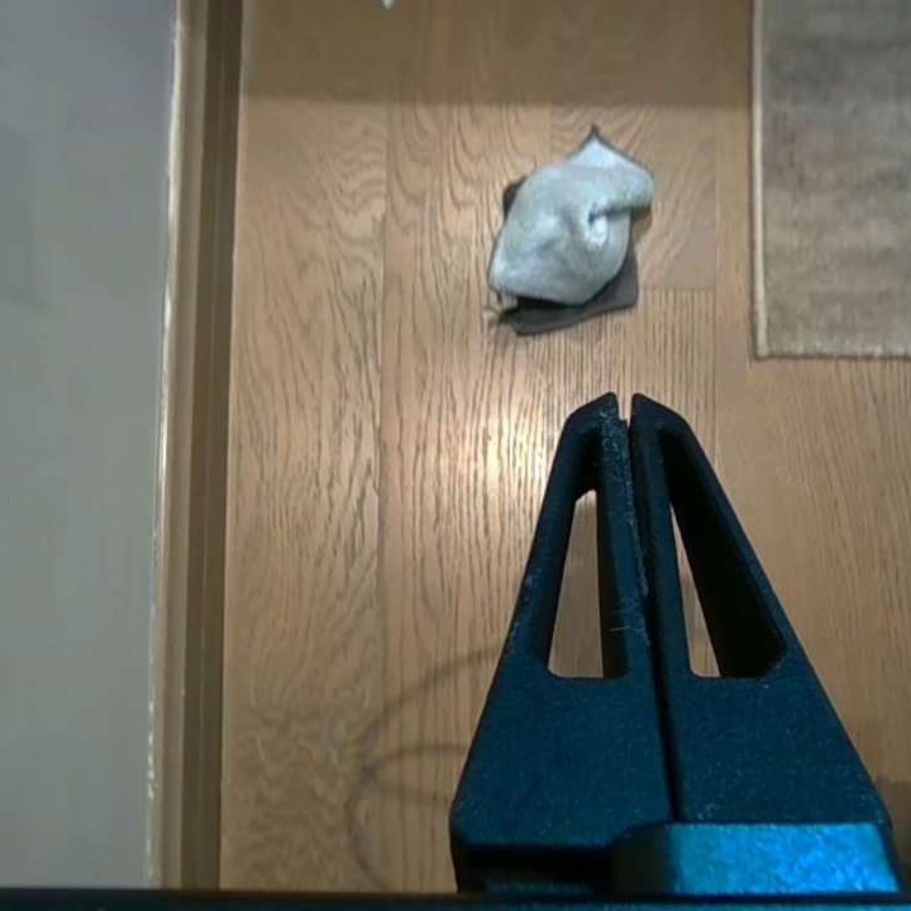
> Set the gripper width for the cloth: how wide is it? Reply in plain English.
The cloth has a width of 9.3 cm.
> What's the camera depth reading for the cloth? Reply in plain English.
The distance from the camera to the cloth is 52.9 cm.
